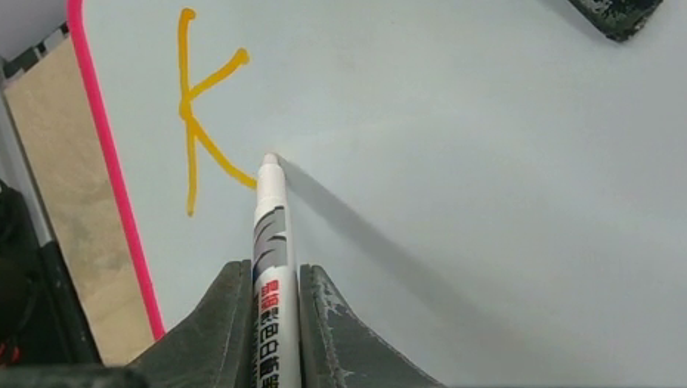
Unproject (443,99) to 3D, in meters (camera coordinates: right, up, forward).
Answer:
(0.024, 0.023, 0.160)

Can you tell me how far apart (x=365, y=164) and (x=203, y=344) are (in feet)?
0.297

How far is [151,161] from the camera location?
0.638 ft

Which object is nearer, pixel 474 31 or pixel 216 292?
pixel 216 292

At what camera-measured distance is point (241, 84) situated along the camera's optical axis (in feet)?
0.575

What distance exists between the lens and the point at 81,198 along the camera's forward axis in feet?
1.542

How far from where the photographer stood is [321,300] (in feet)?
0.374

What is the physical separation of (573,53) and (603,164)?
0.027 metres

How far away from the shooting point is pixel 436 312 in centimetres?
18.3

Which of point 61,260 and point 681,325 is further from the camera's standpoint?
point 61,260

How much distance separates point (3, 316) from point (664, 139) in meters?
0.396

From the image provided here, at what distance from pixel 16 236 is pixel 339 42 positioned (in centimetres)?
38.7

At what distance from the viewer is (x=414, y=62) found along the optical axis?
159 millimetres

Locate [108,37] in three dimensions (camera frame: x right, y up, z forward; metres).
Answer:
(-0.070, 0.047, 0.184)

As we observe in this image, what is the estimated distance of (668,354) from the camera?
16.8cm

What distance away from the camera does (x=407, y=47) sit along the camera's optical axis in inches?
6.22

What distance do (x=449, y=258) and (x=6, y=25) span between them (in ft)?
1.904

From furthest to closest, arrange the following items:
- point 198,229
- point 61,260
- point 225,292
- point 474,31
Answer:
point 61,260, point 198,229, point 474,31, point 225,292

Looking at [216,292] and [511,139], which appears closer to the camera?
[216,292]

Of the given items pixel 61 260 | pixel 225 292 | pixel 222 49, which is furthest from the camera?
pixel 61 260

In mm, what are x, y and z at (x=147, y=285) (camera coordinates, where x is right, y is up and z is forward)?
(-67, -31, 214)

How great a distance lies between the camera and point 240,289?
0.118 meters
